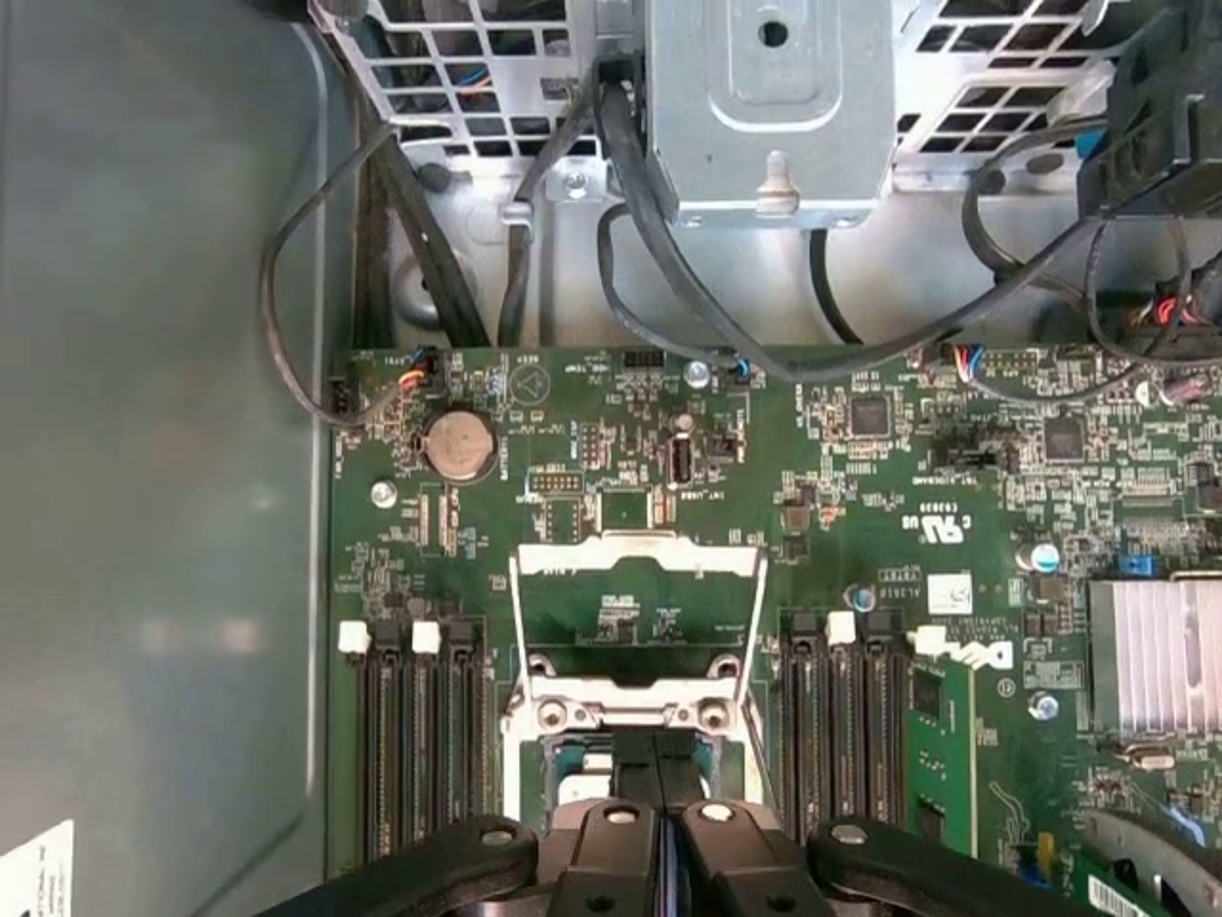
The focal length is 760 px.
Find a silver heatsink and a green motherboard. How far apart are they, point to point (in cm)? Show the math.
Silver heatsink: at (1156, 631), depth ≈ 21.0 cm
Green motherboard: at (957, 520), depth ≈ 22.5 cm
Offset in the image plane ≈ 5.8 cm
Depth offset = 22.5 - 21.0 = 1.5 cm
Straight-line distance = √(offset in the image plane² + depth offset²) = √(5.8² + 1.5²) = 6.0 cm
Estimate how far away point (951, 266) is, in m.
0.243
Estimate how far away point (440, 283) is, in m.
0.240
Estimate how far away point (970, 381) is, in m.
0.211
